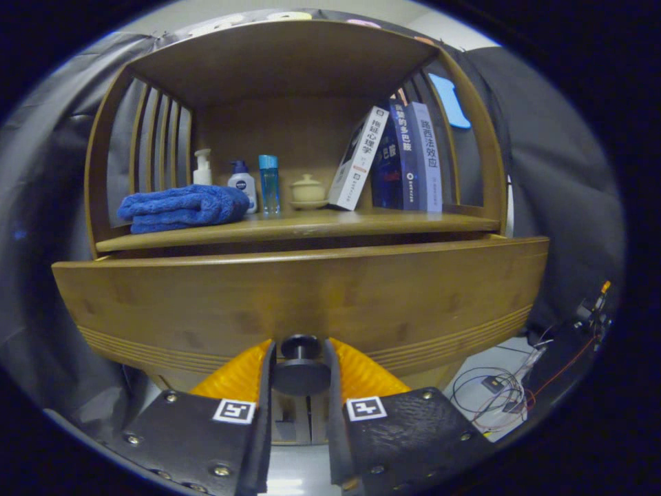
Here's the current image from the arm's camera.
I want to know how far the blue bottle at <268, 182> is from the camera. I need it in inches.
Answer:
17.4 inches
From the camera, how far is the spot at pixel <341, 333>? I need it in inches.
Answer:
5.9 inches
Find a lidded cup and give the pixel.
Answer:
<308, 189>
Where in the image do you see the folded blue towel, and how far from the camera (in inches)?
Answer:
<182, 207>, 9.1 inches
